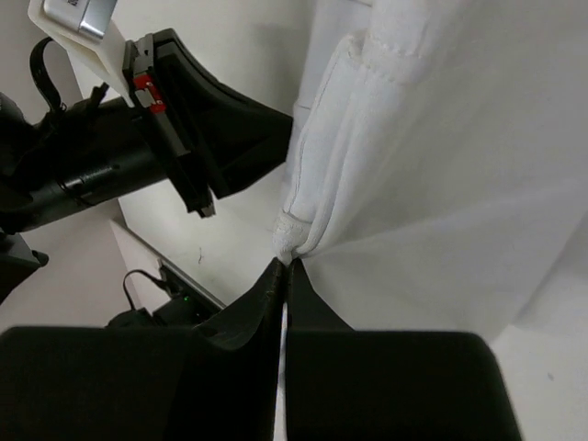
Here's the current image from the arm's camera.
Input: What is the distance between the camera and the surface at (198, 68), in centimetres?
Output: about 21.8 centimetres
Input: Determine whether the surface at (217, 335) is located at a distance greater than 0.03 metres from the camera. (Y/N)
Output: Y
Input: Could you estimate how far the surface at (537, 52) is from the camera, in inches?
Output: about 6.3 inches
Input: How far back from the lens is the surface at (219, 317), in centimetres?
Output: about 8.6 centimetres
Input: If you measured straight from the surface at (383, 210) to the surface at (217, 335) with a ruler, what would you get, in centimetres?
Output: about 20.2 centimetres
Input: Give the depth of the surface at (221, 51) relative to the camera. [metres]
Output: about 0.300 metres
